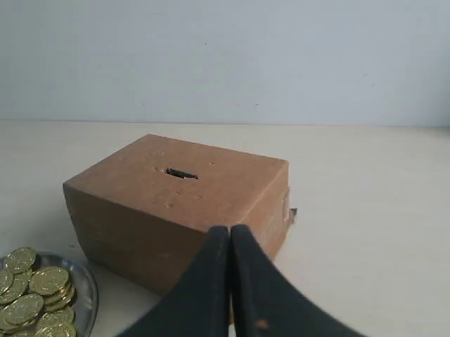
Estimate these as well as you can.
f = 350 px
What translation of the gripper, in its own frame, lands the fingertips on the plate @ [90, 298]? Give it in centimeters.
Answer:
13.5cm to the left; 18.8cm down; 18.3cm forward
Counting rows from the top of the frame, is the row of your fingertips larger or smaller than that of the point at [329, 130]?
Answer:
Larger
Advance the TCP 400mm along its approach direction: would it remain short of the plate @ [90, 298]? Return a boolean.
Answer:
False
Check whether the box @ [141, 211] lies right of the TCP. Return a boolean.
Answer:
False
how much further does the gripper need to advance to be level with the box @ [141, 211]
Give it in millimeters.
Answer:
165mm
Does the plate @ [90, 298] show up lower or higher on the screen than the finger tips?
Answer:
Lower
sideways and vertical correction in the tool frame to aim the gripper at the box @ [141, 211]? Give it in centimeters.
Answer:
7.1cm to the left; 7.8cm down
